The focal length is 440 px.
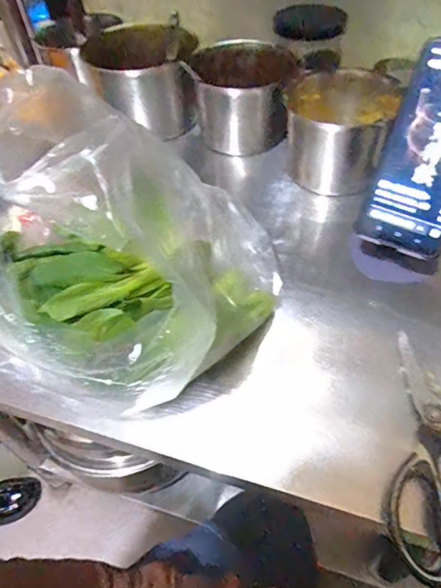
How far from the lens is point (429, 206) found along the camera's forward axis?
38.2cm

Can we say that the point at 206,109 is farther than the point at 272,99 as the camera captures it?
Yes

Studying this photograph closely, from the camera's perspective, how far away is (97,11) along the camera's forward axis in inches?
28.08

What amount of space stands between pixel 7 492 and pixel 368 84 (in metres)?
1.161

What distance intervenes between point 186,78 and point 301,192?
0.205m

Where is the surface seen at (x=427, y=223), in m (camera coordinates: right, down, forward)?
(0.181, -0.062, 0.386)

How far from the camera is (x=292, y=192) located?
0.582 meters

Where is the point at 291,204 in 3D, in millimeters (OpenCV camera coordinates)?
(96, -121, 593)

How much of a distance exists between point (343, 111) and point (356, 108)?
0.018 m

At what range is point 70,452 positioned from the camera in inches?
28.89

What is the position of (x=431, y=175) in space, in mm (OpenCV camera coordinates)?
(179, -101, 375)

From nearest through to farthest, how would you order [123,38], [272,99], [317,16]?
[272,99] → [317,16] → [123,38]

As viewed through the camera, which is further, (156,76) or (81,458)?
(81,458)

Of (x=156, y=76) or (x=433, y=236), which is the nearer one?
(x=433, y=236)

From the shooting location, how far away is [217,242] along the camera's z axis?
0.389m

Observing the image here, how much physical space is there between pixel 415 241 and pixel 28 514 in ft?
3.647

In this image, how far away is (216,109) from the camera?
58.6 centimetres

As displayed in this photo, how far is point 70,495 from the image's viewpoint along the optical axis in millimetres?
1098

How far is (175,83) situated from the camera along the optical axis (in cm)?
56.7

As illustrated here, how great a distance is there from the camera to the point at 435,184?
1.231ft

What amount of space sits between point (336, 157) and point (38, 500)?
1057 mm

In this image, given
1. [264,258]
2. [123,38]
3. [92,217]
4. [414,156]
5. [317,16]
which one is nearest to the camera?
[92,217]

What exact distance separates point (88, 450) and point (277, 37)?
2.275 ft
